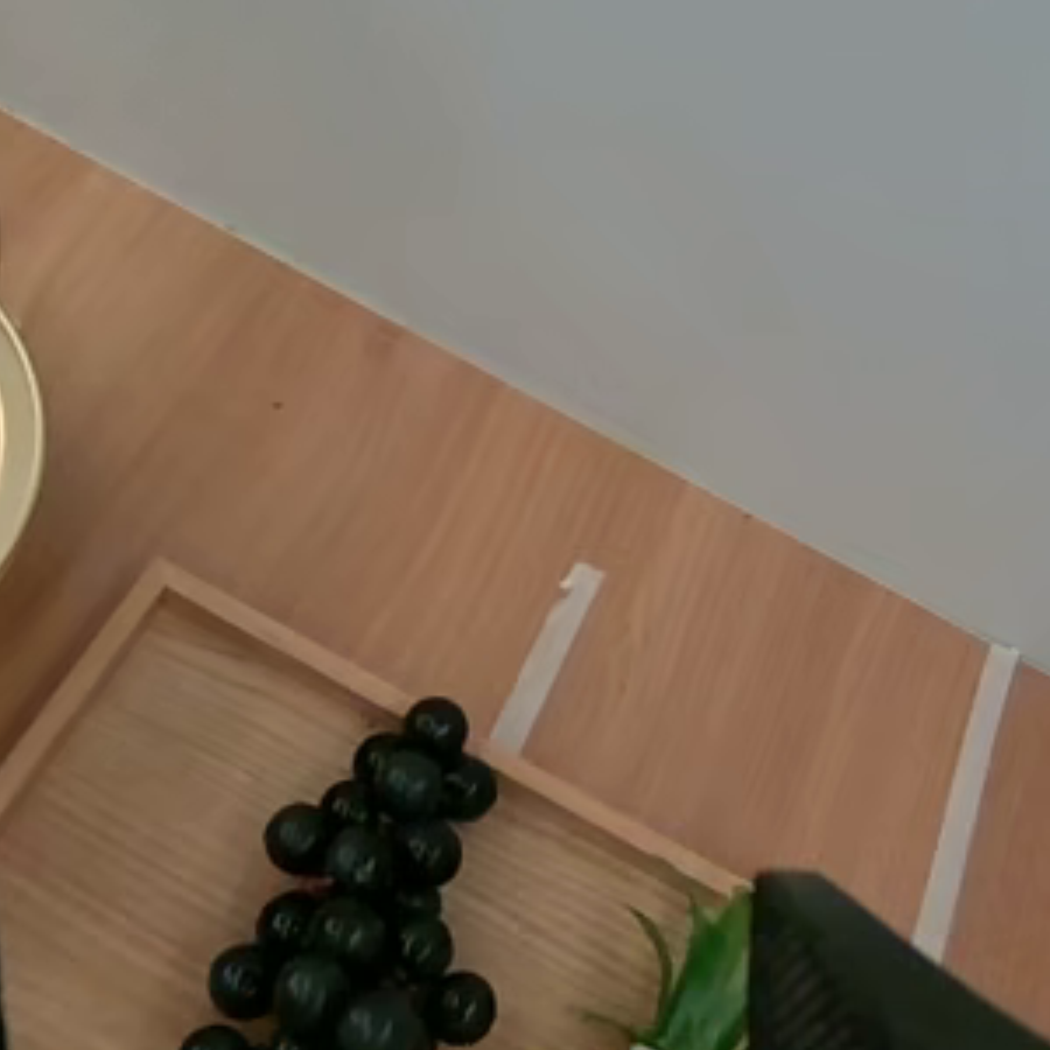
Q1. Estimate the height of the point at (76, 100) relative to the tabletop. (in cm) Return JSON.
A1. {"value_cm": 2.6}

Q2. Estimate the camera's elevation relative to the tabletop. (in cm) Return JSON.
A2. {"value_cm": 42.7}

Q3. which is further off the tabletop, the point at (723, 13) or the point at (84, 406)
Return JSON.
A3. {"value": "point at (723, 13)"}

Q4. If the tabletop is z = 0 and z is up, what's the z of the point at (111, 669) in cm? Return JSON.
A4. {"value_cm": 1.7}

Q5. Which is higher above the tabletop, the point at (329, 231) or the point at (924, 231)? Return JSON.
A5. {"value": "point at (924, 231)"}

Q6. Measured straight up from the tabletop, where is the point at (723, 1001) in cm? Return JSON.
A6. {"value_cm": 6.7}

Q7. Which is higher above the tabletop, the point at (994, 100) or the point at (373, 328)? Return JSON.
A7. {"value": "point at (994, 100)"}

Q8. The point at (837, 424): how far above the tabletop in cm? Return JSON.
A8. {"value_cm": 6.7}

